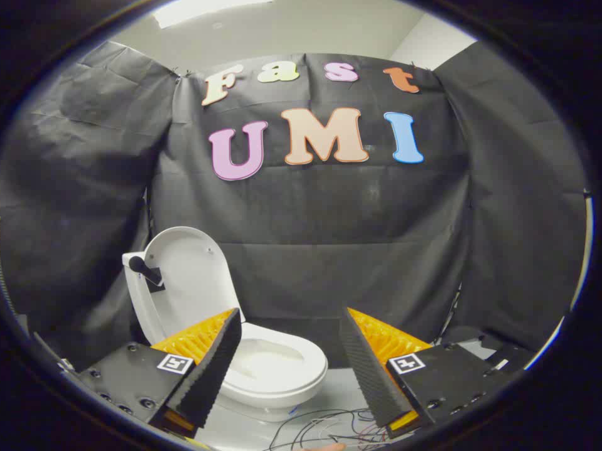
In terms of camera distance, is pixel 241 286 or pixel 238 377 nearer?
pixel 238 377

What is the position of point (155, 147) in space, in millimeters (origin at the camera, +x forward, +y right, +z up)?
(764, -711, 454)

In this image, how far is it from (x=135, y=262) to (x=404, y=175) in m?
1.018

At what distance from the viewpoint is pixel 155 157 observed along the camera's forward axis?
78.1cm

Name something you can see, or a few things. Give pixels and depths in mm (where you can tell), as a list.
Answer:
- pale floor (339, 391)
- black handle (142, 268): 396 mm
- white toilet (273, 369): 510 mm

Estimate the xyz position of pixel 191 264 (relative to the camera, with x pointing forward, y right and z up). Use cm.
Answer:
(58.8, -35.5, -14.2)

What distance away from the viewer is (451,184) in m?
0.786

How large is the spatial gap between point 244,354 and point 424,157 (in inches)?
47.09

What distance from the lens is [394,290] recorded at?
819 mm

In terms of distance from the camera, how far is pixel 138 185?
709 millimetres

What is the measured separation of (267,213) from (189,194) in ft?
1.308

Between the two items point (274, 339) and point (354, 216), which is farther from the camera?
point (354, 216)

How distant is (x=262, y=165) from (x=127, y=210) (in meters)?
0.641

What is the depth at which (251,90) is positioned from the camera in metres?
0.802

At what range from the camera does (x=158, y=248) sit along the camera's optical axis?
47.6cm

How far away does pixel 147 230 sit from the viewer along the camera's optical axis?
755 millimetres

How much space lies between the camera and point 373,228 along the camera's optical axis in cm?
82.9

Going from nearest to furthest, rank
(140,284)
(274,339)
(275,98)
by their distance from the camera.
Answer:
1. (140,284)
2. (274,339)
3. (275,98)
